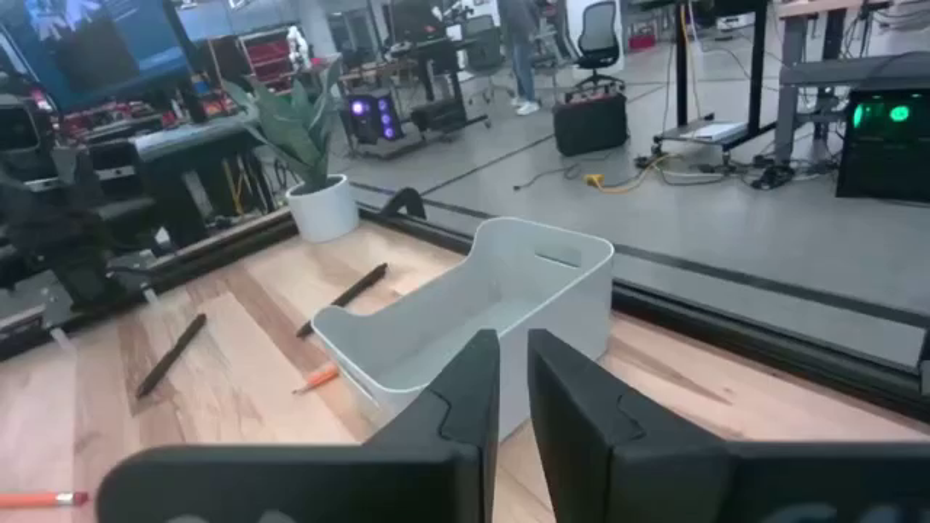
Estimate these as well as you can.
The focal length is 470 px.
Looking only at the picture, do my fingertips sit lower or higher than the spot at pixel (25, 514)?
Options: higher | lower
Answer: higher
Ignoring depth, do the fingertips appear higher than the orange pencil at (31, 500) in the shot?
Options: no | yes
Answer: yes
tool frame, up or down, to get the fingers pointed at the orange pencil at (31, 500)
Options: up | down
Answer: down
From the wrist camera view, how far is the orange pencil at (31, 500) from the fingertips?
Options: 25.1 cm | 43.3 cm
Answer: 43.3 cm
